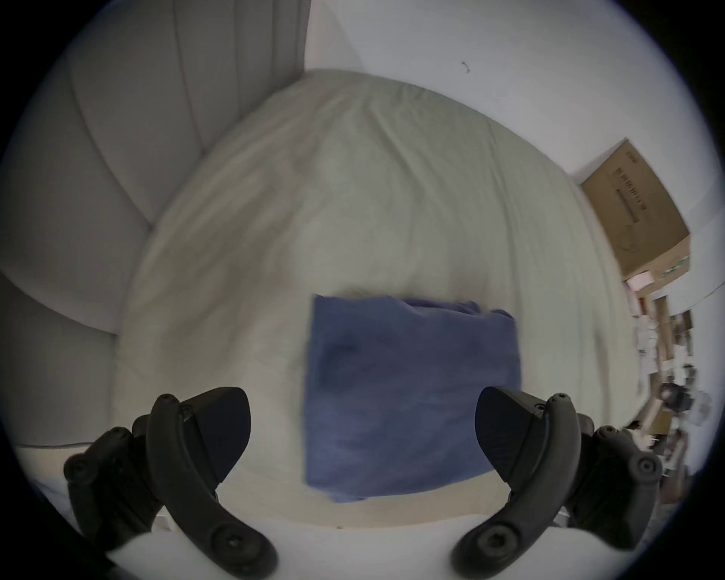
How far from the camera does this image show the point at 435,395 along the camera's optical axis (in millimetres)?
194

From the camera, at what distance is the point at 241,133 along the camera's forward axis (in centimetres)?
29.6

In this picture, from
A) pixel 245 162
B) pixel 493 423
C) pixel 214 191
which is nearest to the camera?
pixel 493 423

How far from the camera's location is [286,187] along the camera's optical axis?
262mm

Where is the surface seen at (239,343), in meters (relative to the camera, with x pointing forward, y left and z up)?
(0.188, 0.123, -0.052)

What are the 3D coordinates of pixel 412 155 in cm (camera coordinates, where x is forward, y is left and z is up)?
(33.6, -9.1, 24.9)

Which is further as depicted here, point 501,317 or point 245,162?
point 245,162

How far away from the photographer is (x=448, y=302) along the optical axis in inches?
9.53

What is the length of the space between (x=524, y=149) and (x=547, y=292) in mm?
674

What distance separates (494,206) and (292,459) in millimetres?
477

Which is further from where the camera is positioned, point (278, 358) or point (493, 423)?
point (278, 358)

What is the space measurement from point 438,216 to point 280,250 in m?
0.220

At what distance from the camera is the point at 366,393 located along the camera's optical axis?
18.3 cm

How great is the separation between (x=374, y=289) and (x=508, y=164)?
556 millimetres

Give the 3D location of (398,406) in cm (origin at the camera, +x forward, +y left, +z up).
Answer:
(18.5, -3.4, -11.0)

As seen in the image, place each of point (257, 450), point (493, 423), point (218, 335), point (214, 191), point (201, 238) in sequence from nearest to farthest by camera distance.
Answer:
point (493, 423), point (257, 450), point (218, 335), point (201, 238), point (214, 191)

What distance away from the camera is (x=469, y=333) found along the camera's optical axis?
0.220m

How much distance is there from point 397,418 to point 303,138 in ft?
1.424

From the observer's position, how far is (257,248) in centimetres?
22.5

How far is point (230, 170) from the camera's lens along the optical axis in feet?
0.851

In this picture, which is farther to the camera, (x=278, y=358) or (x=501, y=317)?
(x=501, y=317)

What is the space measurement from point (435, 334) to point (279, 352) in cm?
15.8

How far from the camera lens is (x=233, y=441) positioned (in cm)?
6.2
